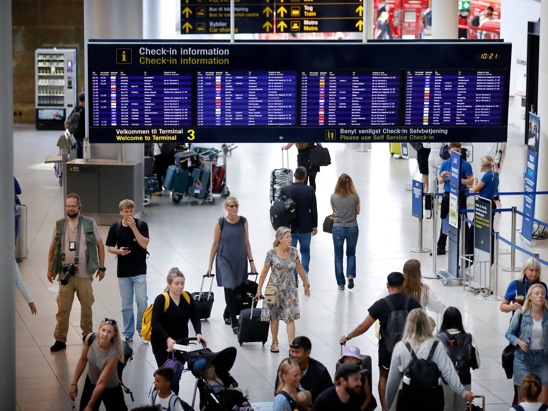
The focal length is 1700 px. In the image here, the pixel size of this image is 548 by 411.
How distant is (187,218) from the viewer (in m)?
33.8

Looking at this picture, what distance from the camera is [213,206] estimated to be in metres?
36.5

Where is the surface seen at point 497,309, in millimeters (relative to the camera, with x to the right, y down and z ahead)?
(2919, 1356, 22187)

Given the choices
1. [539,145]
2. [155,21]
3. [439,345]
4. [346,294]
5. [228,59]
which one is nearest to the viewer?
[439,345]

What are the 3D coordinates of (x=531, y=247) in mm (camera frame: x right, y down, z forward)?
(4452, 733, 29297)

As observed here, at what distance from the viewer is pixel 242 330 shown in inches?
750

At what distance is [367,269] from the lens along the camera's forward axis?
85.8 feet

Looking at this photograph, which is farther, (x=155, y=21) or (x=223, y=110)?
(x=155, y=21)

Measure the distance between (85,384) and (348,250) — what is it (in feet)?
32.0

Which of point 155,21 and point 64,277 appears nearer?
point 64,277

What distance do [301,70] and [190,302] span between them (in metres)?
3.25

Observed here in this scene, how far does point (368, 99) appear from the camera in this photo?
59.1 feet

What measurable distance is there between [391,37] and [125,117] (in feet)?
196

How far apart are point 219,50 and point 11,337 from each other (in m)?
4.53

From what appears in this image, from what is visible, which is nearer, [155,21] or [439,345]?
[439,345]

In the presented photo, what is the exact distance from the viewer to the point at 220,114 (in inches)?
706

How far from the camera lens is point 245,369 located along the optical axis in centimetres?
1769

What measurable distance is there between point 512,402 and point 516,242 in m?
14.4

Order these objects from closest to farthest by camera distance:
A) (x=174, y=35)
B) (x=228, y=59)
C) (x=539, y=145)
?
(x=228, y=59), (x=539, y=145), (x=174, y=35)

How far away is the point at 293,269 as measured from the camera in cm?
1858

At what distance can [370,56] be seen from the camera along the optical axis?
1781cm

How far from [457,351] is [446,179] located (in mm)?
13137

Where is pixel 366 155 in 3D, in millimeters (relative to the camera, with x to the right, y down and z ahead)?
(2786, -1499, 51219)
